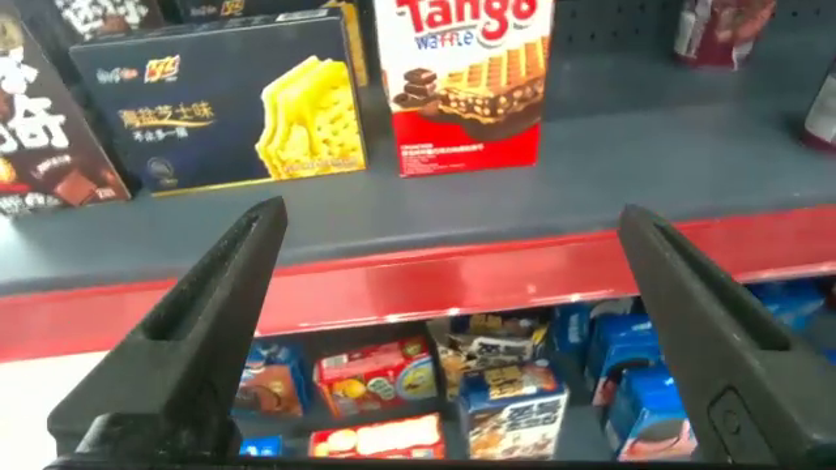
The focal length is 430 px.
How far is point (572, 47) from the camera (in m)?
0.461
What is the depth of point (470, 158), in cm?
28.6
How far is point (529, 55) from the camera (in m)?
0.246
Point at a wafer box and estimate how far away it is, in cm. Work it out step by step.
Pixel: (466, 80)
Endpoints: (384, 88), (544, 88)
Size in the image = 544 − 384 = 160 px
Actual size ≈ 9.6 cm
Distance from the camera = focal length × actual size / size in the image = 430 × 9.6 / 160 = 25.8 cm
